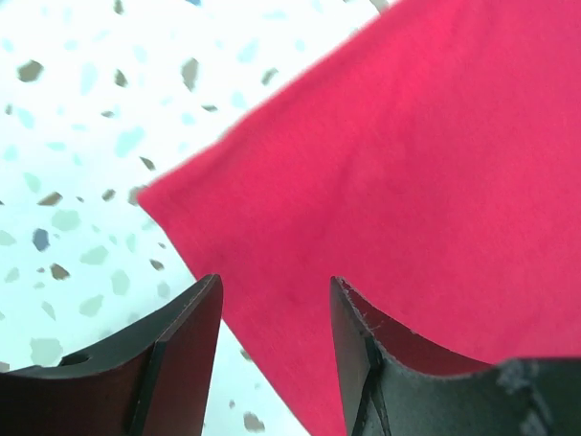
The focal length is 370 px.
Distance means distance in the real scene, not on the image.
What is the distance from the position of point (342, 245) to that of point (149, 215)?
0.135m

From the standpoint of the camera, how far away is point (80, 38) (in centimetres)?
25.7

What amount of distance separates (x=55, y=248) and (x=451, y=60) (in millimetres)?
301

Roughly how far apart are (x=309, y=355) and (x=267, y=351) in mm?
30

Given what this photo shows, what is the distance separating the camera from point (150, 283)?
26.3 cm

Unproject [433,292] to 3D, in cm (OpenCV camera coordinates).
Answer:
(9.7, 5.1, 25.0)

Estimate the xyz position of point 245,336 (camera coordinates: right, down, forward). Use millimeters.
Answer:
(-31, 83, 260)

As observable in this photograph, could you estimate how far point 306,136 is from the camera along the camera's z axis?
0.820 feet

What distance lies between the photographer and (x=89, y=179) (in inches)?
10.29

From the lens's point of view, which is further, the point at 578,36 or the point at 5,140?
the point at 5,140

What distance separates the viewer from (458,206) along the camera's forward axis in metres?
0.246

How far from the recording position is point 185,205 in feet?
0.846

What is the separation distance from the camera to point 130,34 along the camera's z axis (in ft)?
0.834

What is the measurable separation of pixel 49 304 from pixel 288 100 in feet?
0.734

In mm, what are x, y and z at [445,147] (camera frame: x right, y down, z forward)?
(103, -47, 245)

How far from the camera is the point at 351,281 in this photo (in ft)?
0.832

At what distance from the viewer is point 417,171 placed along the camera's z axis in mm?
247

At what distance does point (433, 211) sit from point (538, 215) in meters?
0.070

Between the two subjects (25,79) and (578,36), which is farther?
(25,79)

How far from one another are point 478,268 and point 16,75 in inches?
13.56
